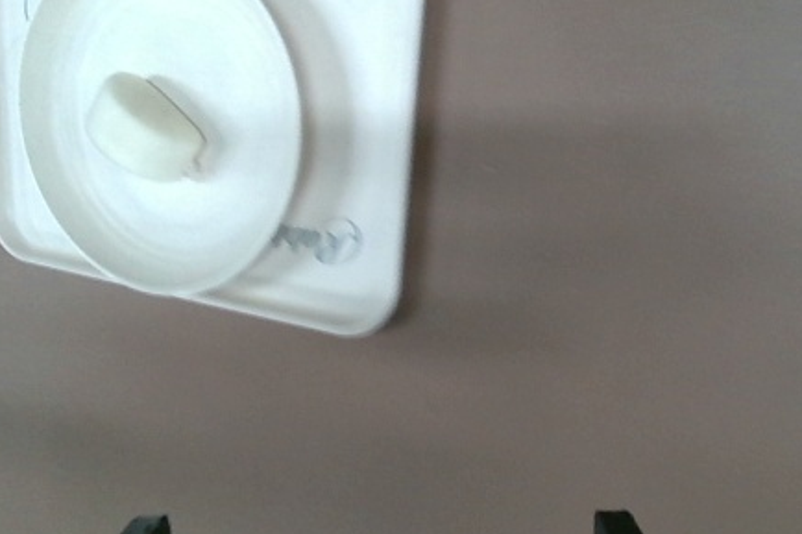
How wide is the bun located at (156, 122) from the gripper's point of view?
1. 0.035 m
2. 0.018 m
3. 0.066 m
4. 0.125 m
3
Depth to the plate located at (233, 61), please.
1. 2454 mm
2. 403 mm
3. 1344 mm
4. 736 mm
2
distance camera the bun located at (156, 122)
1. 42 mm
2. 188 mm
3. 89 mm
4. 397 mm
4
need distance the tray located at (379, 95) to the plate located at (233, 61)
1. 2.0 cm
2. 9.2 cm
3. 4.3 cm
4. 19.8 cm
2
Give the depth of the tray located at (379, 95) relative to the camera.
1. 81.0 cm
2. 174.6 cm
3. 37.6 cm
3
